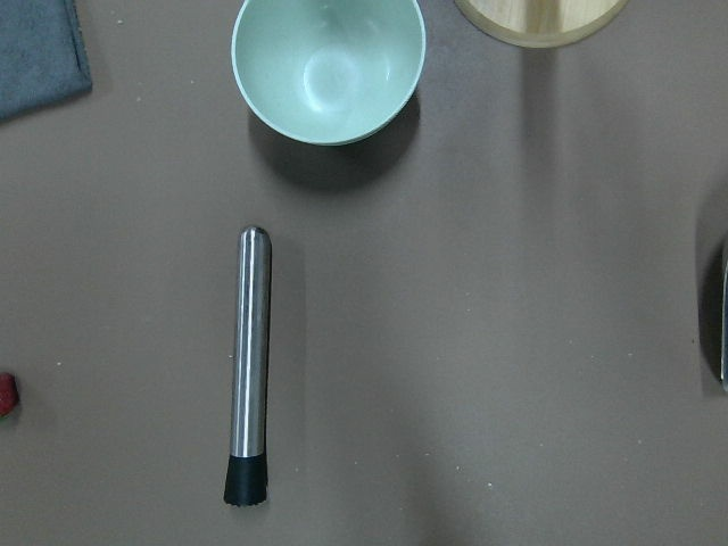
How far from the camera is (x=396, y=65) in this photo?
1.270ft

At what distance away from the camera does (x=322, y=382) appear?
408 millimetres

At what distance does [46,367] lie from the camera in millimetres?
430

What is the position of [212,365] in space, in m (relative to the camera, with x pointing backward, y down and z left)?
(-0.416, 0.075, 0.121)

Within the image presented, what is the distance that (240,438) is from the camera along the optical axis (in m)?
0.390

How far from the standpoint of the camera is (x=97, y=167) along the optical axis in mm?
431

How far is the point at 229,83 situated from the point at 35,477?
0.357m

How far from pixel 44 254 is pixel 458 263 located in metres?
0.337

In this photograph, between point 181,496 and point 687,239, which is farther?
point 181,496

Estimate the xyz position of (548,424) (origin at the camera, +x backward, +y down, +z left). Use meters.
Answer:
(-0.391, 0.114, -0.136)

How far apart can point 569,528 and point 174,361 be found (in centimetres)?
32.6

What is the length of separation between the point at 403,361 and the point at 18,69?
1.288ft

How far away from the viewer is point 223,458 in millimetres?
413

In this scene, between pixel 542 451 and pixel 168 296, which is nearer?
pixel 542 451

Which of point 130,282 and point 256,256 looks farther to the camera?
point 130,282

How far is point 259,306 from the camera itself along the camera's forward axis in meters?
0.398

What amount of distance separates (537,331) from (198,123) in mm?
312

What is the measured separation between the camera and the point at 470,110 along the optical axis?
403 mm

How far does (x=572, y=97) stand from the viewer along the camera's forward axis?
0.397 meters

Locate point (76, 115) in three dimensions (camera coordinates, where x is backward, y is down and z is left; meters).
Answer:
(-0.434, -0.129, 0.239)

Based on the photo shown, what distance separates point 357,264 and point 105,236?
0.208m
